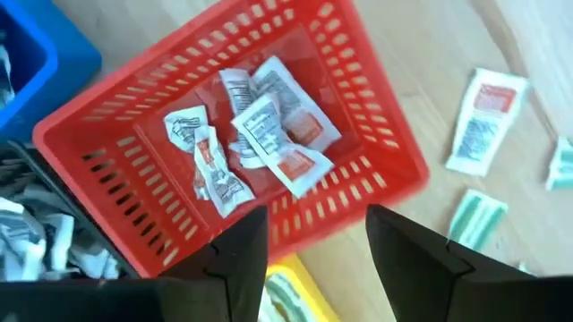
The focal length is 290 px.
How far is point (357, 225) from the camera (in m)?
0.200
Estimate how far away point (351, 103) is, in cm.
16.6
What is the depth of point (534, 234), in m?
0.199
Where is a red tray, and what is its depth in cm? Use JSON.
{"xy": [376, 170], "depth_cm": 15.8}
